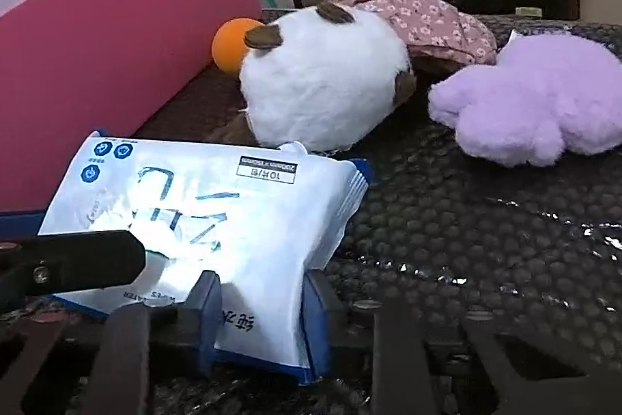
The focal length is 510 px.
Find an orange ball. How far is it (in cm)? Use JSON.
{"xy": [227, 48], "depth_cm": 31.5}
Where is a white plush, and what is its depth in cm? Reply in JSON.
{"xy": [318, 91], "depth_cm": 22.3}
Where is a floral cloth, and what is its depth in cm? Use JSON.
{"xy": [432, 27], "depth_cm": 24.6}
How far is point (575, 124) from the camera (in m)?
0.183
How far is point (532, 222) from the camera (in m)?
0.179
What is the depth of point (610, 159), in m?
0.188
